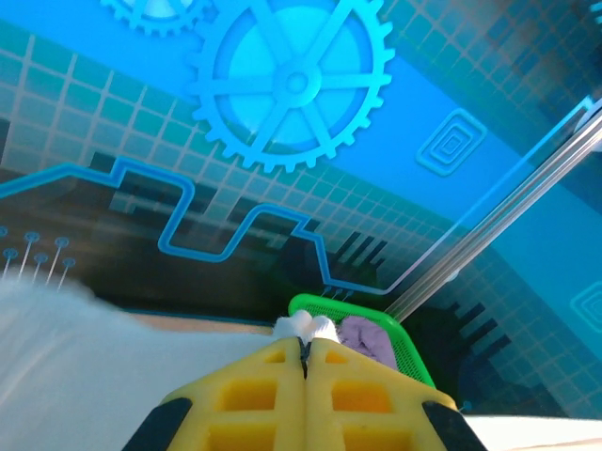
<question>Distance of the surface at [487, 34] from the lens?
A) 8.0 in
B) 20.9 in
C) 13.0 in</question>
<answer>B</answer>
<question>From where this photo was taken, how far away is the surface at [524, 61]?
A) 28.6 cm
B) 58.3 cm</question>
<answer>B</answer>
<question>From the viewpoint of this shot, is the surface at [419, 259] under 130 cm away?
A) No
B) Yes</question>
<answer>B</answer>
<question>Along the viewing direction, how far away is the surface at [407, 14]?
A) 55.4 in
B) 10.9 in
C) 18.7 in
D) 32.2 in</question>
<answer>C</answer>
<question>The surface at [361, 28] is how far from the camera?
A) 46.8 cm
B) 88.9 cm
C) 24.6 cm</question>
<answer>A</answer>
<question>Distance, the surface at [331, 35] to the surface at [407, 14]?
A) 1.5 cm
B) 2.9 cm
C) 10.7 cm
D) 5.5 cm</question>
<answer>C</answer>
